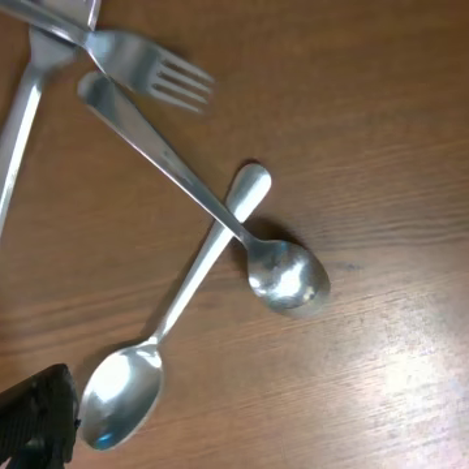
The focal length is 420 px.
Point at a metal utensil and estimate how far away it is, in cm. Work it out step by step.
Pixel: (288, 275)
Endpoints: (85, 75), (317, 308)
Apparent size = √((317 − 85)² + (308 − 75)²) = 329 px
Physical size ≈ 18.9 cm
Depth = focal length × physical size / apparent size = 420 × 18.9 / 329 = 24.1 cm
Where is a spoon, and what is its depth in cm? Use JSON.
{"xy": [123, 390], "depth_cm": 25.9}
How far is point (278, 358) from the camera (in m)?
0.277
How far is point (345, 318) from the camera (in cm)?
27.8
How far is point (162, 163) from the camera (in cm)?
23.8
